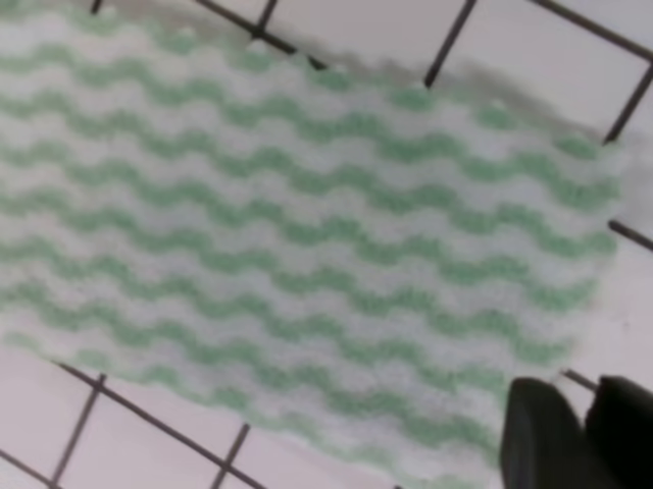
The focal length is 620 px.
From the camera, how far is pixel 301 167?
0.185 metres

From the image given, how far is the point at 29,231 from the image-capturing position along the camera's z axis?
20.2cm

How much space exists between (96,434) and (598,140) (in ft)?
0.576

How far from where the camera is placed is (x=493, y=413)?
0.187 metres

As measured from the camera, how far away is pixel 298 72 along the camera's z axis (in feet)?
0.591

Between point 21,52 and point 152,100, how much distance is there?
0.142 ft

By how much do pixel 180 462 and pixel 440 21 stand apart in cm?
15.4

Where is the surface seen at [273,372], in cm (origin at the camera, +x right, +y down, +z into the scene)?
(-1.3, 3.5, 19.5)

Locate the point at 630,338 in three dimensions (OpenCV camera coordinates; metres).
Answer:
(0.089, 0.021, 0.176)

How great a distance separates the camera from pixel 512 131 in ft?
0.572

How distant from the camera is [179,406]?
0.652 feet

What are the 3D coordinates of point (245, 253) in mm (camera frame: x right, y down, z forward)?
(-22, -3, 192)

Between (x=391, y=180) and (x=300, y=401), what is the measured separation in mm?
74

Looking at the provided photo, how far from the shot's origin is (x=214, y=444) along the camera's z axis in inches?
7.81

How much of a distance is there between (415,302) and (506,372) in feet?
0.111

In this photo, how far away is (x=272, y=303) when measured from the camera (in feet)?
0.631

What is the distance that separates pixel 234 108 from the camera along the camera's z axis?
184mm

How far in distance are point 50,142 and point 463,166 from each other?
0.127 meters
